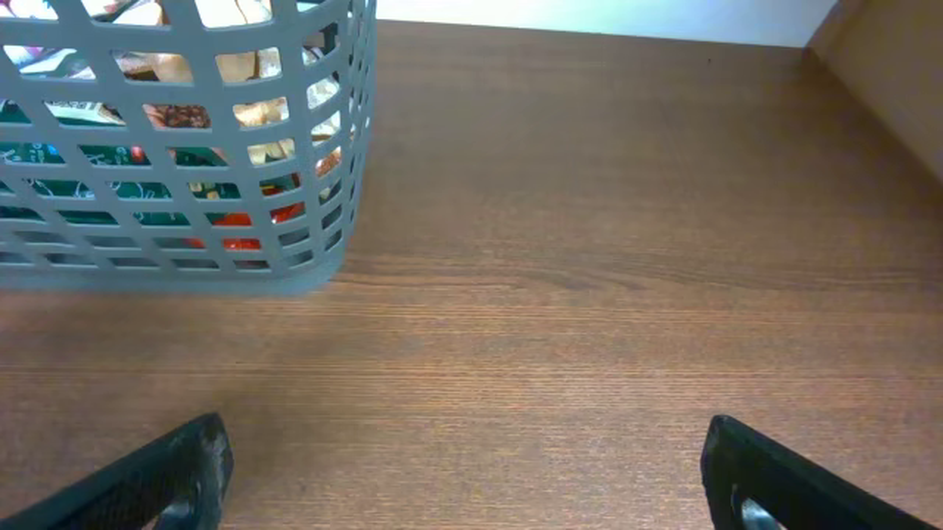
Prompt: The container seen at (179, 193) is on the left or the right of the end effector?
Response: left

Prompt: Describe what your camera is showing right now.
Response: A grey-blue plastic basket with holes in its sides, filled with colourful packages, stands at the upper left of a brown wood-grain surface, with two dark gripper fingers at the bottom corners.

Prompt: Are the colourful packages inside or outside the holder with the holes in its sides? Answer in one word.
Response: Inside

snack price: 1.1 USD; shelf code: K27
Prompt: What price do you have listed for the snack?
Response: The snack is listed at 1.1 USD.

